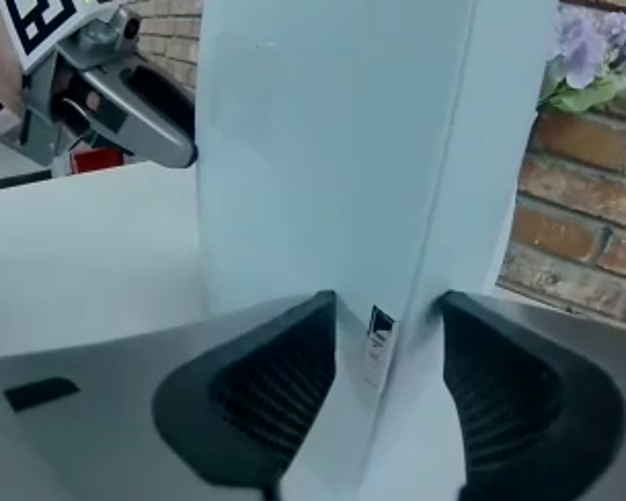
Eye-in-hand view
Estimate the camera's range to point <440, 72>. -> Somewhere near 6.2 centimeters.
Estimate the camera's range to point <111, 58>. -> Somewhere near 20.6 centimeters.
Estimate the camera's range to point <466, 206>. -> Somewhere near 8.6 centimeters.
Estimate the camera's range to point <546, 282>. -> Somewhere near 34.2 centimeters.
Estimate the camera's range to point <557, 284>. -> Somewhere near 33.4 centimeters.
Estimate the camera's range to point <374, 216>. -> Somewhere near 9.4 centimeters.
